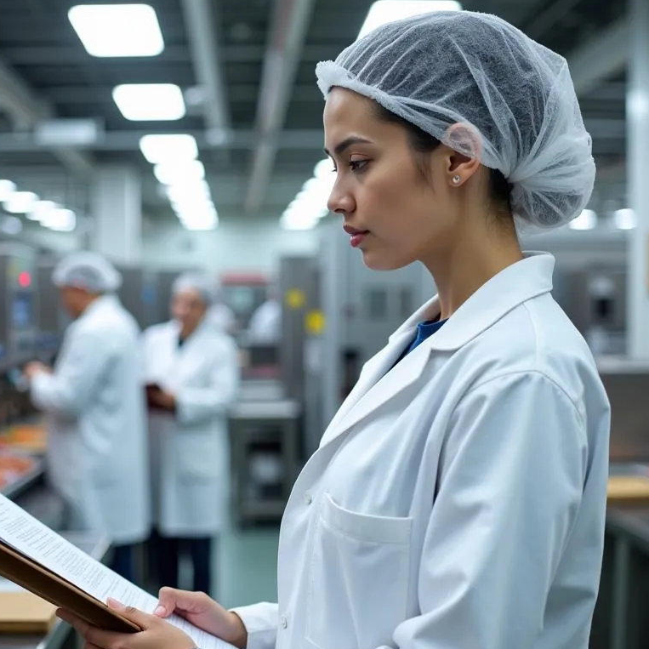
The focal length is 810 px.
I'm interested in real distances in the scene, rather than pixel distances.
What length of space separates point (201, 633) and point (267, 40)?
5.47 meters

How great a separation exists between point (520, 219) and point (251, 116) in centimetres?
788

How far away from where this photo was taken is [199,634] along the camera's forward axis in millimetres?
1082

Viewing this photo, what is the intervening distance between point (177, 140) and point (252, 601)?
4.80 metres

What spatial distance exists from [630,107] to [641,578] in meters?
2.99

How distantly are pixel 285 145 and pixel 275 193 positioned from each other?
4149 mm

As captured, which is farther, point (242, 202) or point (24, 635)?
point (242, 202)

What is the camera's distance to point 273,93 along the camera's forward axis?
615 centimetres

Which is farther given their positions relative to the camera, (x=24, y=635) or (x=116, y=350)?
(x=116, y=350)

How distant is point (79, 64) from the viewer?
6359mm

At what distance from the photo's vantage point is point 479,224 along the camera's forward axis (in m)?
0.97

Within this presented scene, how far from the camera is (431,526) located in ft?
2.70

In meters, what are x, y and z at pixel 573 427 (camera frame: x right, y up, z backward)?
(0.25, -0.11, -0.83)

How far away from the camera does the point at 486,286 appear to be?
0.95 meters

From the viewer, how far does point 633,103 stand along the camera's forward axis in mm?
4649

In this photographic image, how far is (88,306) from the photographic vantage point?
3467 mm

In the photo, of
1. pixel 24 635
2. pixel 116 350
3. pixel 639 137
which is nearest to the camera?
pixel 24 635

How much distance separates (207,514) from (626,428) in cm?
185

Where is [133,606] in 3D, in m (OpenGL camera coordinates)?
(-0.24, -0.35, -0.98)

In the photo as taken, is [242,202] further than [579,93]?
Yes

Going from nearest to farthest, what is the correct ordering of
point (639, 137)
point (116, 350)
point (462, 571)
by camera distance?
point (462, 571) < point (116, 350) < point (639, 137)

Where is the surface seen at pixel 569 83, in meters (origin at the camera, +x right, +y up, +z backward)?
(0.31, 0.30, -1.04)

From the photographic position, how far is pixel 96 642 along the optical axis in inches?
37.3
